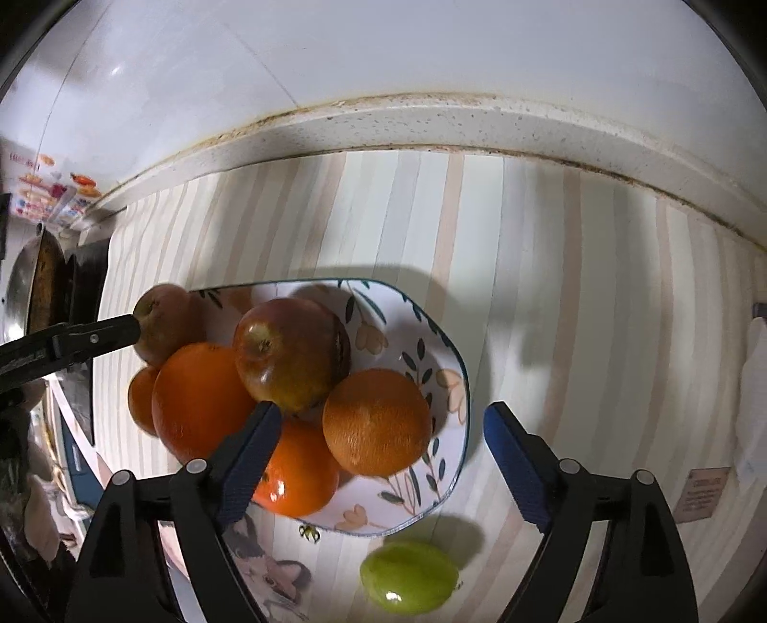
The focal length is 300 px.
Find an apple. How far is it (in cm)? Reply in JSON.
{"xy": [288, 355], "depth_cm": 13.4}
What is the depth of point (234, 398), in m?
0.154
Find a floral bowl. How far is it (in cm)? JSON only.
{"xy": [432, 336], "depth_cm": 15.1}
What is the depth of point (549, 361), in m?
0.155
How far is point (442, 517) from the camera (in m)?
0.161
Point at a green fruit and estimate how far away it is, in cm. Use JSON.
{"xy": [410, 578], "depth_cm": 12.1}
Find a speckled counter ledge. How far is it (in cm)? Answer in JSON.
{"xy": [432, 125], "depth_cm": 16.9}
